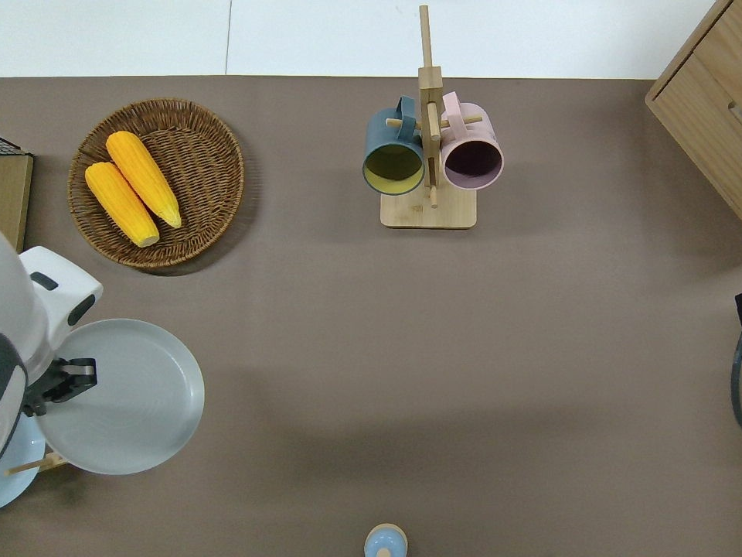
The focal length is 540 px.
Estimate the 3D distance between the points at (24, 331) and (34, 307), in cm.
2.0
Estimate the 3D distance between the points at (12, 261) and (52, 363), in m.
0.17
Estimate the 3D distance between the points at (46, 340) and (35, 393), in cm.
8.1
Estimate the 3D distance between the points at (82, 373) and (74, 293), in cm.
12.0
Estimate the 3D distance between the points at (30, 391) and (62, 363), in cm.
6.1
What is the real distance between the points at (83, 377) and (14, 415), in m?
0.20
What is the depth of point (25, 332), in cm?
38.1
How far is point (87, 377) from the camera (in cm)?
52.6
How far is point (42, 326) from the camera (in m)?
0.41
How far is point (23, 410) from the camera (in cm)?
54.0
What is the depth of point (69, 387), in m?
0.53
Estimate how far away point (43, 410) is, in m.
0.56
